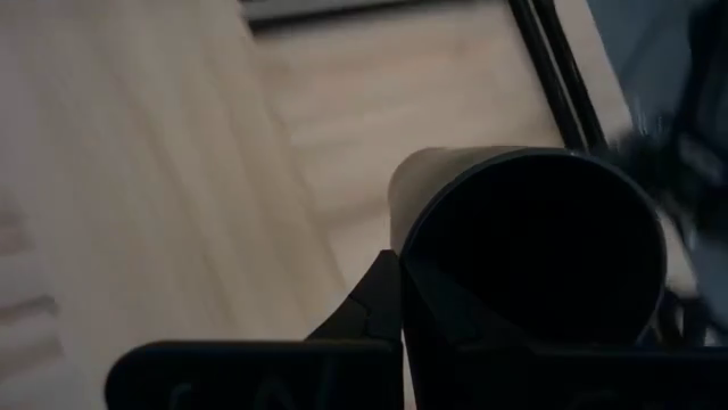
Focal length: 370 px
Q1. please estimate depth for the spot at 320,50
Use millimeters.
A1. about 492 mm

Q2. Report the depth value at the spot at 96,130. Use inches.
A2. about 10.5 in

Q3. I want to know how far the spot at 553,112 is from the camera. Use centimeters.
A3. about 62.0 cm

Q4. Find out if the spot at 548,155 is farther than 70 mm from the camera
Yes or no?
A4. yes

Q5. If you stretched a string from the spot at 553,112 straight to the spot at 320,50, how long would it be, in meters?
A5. about 0.402 m

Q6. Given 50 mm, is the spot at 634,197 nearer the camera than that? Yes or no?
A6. no

